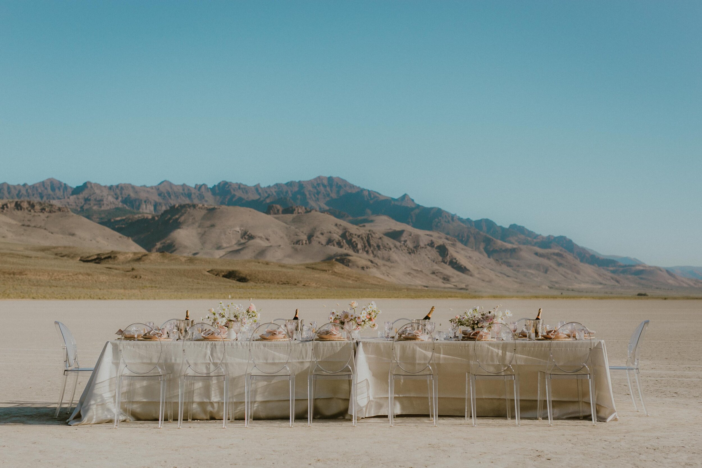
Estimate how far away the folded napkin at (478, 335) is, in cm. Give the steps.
Edge pixels: (468, 335), (490, 335)
Real size ≈ 26.6 cm
Size in the image = 490 - 468 = 22 px
Focal length ≈ 630 px
Depth = focal length · real size / size in the image = 630 · 26.6 / 22 = 761.7 cm
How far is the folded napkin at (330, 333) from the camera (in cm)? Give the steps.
Edge pixels: (317, 334), (342, 333)
Real size ≈ 30.6 cm
Size in the image = √((342 - 317)² + (334 - 333)²) = 25 px
Depth = focal length · real size / size in the image = 630 · 30.6 / 25 = 771.1 cm
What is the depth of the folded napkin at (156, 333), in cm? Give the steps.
Edge pixels: (142, 337), (167, 334)
Real size ≈ 29.7 cm
Size in the image = √((167 - 142)² + (337 - 334)²) = 25 px
Depth = focal length · real size / size in the image = 630 · 29.7 / 25 = 748.4 cm
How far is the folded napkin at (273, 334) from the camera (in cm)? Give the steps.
Edge pixels: (259, 335), (286, 333)
Real size ≈ 32.5 cm
Size in the image = √((286 - 259)² + (335 - 333)²) = 27 px
Depth = focal length · real size / size in the image = 630 · 32.5 / 27 = 758.3 cm
